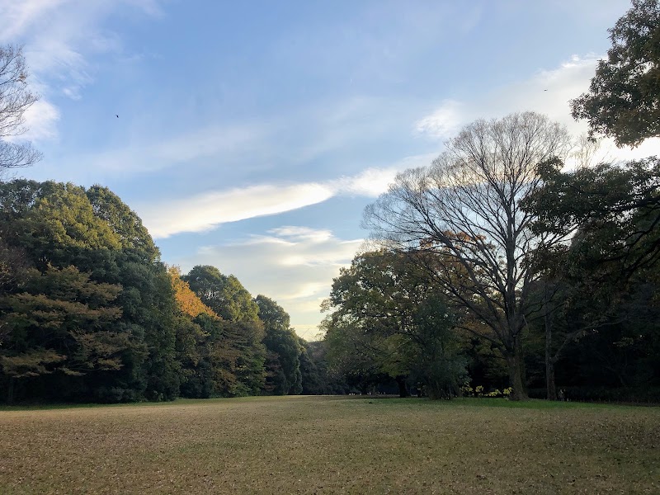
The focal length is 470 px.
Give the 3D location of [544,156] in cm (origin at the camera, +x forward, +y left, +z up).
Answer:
(2219, -1011, 429)

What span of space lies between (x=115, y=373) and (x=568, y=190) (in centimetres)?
3312

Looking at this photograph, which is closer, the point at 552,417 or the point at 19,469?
the point at 19,469

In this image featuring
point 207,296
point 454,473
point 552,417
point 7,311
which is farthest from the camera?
point 207,296

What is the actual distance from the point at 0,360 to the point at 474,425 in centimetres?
2813

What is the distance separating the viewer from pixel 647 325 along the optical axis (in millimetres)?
26172

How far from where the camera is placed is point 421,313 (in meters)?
25.5

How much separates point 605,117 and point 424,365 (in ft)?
57.4

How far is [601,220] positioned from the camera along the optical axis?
34.4ft

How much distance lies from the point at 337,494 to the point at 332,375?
57.9 meters

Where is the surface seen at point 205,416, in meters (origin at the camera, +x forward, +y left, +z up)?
(18.59, 4.93, -6.65)

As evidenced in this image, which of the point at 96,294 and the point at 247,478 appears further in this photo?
the point at 96,294

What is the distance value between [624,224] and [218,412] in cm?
1783

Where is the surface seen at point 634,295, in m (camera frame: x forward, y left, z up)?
(26.47, -17.11, -2.71)

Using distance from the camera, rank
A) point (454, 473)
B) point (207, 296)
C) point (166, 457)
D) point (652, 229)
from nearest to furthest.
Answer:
point (454, 473)
point (166, 457)
point (652, 229)
point (207, 296)

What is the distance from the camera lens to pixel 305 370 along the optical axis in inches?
2726

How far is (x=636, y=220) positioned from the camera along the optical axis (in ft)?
35.3

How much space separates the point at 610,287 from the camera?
11758 millimetres

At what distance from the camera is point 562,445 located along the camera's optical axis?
888cm

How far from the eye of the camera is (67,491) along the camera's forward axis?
21.4 feet

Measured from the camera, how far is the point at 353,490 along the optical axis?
6.23 meters

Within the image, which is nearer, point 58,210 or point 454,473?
point 454,473

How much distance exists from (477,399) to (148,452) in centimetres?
2081
